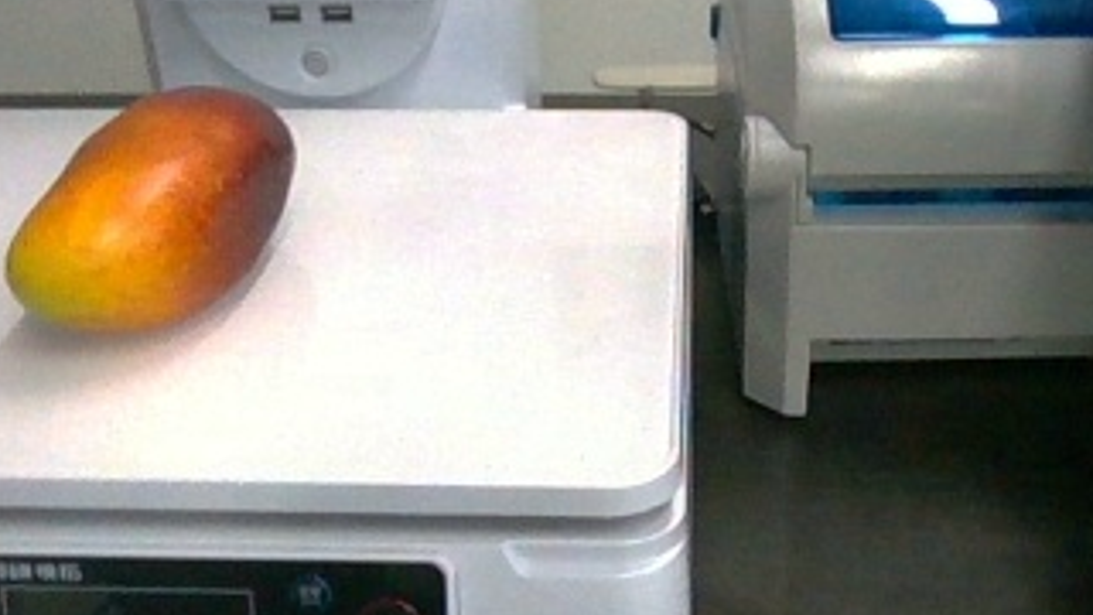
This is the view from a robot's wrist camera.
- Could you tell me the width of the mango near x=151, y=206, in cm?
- 6.0 centimeters
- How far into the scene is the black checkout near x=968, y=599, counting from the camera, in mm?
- 447 millimeters
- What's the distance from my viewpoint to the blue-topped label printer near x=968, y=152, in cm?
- 48.5 centimeters
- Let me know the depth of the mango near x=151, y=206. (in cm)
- 39.2 centimeters
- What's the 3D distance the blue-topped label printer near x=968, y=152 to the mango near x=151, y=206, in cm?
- 27.1 centimeters
